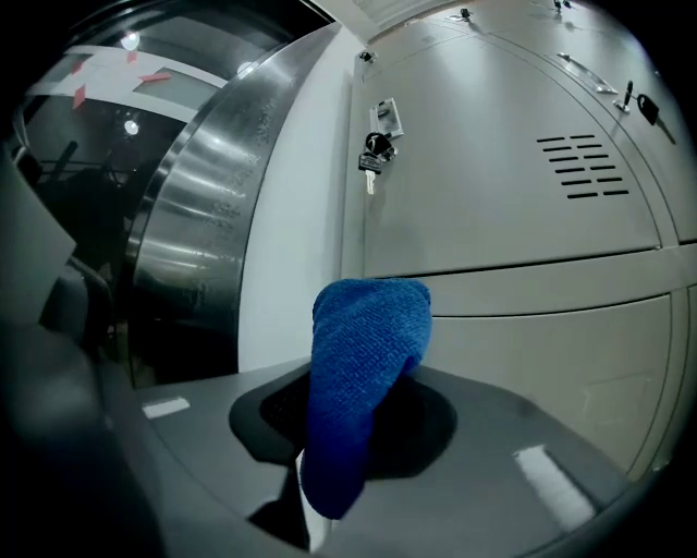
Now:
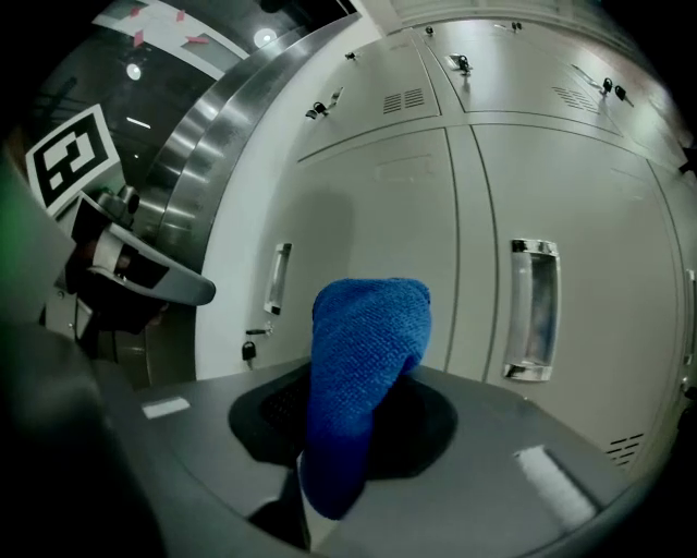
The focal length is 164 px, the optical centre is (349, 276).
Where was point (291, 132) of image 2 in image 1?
[319, 193]
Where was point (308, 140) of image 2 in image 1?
[368, 219]
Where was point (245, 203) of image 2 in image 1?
hidden
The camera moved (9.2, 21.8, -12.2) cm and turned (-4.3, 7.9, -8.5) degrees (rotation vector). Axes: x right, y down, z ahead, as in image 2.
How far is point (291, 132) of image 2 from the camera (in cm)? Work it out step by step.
Match in image 1: (319, 193)
Lens distortion: too large to triangulate
Estimated depth ≈ 31.5 cm
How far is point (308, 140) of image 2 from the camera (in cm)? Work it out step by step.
Match in image 1: (368, 219)
Lens distortion: too large to triangulate
Estimated depth ≈ 28.3 cm
